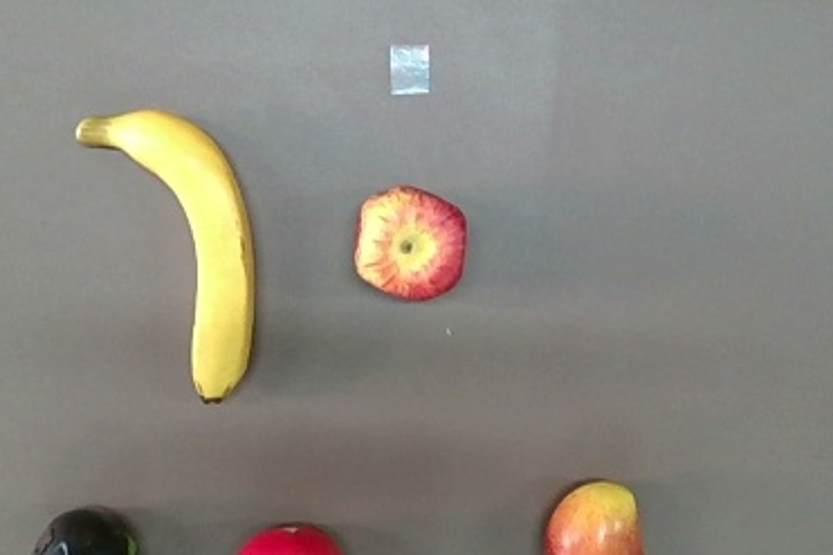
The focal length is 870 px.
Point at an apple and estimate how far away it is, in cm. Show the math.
Location: (409, 257)
Edges: (410, 187), (410, 299)
Size in the image = 299 - 187 = 112 px
Actual size ~ 6.5 cm
Distance = focal length * actual size / size in the image = 870 * 6.5 / 112 = 50.5 cm
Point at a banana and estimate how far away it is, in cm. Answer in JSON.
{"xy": [165, 144], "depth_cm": 51.8}
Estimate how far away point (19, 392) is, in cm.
56.5
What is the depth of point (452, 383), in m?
0.569
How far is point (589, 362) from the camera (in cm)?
56.9
